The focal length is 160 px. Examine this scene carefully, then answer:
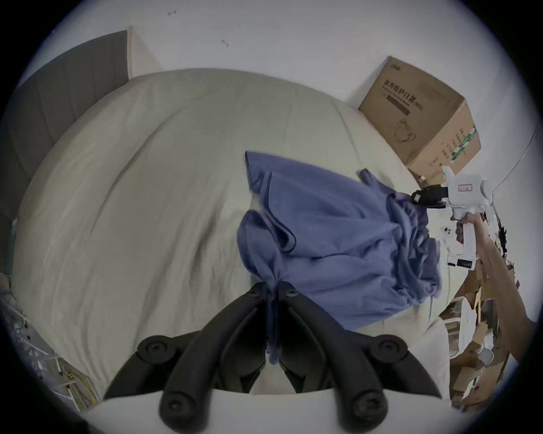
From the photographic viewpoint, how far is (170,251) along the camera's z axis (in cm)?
15.8

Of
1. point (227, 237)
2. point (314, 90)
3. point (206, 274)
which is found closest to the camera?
point (206, 274)

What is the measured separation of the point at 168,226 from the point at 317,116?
0.53 metres

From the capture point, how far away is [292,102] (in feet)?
1.55

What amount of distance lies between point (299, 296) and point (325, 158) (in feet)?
1.03

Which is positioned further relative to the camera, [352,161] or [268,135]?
[352,161]

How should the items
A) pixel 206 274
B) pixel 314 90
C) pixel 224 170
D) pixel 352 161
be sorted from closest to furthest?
pixel 206 274, pixel 224 170, pixel 352 161, pixel 314 90

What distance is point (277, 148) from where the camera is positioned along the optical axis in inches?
11.66

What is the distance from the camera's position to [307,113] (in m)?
0.45

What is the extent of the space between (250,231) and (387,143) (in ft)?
2.77

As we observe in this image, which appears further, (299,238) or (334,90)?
(334,90)

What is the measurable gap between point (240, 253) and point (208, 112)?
340 millimetres

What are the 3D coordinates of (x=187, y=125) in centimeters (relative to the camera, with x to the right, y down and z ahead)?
(-17.5, -19.1, 26.9)

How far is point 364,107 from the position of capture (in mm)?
805

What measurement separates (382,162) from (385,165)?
0.02m

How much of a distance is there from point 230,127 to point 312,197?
0.731 ft

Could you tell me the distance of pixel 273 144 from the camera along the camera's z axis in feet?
0.98

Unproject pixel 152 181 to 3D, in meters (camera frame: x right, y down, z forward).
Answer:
(-0.174, -0.053, 0.191)

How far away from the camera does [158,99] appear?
0.31 m

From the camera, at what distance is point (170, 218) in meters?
0.17

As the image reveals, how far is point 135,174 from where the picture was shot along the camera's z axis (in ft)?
0.61

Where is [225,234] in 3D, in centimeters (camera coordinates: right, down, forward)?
(-5.5, 2.0, 18.7)
